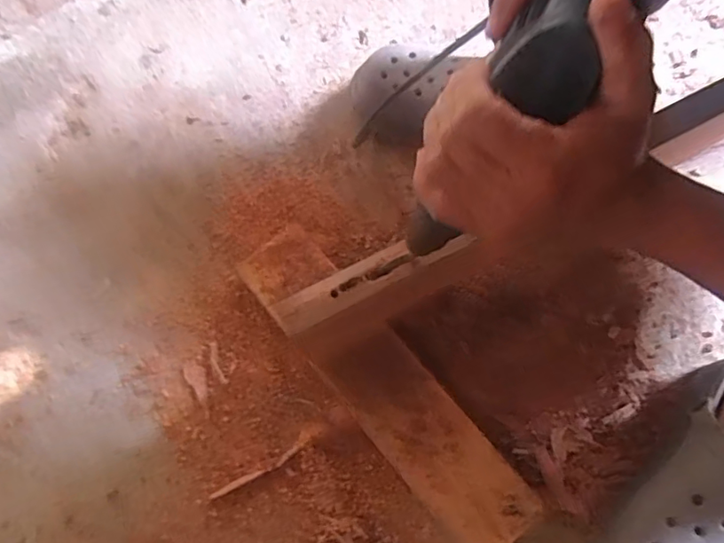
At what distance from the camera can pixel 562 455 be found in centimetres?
50.4

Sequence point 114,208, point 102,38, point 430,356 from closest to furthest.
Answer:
point 430,356 < point 114,208 < point 102,38

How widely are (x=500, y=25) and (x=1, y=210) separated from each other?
57.5 centimetres

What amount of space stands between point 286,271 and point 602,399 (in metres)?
0.339

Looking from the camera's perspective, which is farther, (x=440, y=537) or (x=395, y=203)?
(x=395, y=203)

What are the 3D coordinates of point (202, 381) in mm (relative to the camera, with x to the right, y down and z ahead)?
(-161, 111, 527)

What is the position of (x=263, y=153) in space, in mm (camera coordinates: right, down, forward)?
(-117, -137, 633)

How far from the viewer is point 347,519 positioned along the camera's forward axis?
0.481 m

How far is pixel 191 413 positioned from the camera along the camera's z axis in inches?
20.37

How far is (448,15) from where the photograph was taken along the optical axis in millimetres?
716

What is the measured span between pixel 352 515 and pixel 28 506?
30.6cm

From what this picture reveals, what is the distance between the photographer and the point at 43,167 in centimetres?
61.6

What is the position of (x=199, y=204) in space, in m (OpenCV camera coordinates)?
(-0.186, -0.075, 0.605)

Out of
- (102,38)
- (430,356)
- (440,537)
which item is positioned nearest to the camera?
(440,537)

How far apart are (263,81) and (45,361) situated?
16.20 inches

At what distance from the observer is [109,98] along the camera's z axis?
66.0 cm

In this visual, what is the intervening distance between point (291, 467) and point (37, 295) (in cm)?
33.1

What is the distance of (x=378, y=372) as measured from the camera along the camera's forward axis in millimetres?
523

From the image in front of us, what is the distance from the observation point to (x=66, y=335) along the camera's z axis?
0.546 meters

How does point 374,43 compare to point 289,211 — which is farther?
point 374,43

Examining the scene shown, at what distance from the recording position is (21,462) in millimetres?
493

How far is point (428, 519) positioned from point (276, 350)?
21.8cm

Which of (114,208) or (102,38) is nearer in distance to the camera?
(114,208)
